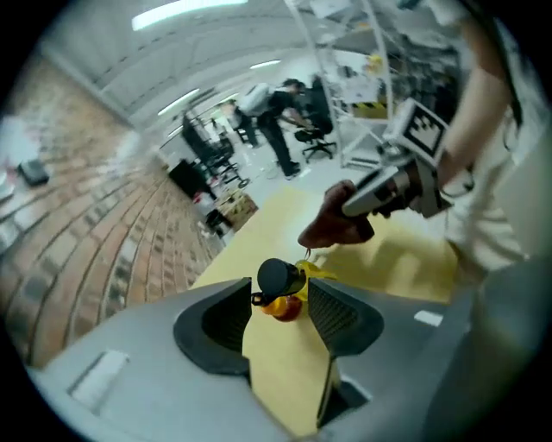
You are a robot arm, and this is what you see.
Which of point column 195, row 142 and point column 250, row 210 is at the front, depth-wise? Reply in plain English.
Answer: Point column 250, row 210 is closer.
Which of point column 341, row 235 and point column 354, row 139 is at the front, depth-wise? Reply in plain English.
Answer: Point column 341, row 235 is closer.
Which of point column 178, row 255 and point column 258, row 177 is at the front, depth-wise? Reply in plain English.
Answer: Point column 178, row 255 is closer.
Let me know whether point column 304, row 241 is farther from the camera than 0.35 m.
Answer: No.
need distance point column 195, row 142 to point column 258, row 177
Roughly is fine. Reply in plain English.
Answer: Estimated: 1.4 m.
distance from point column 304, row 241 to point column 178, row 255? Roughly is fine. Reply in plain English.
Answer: 0.7 m
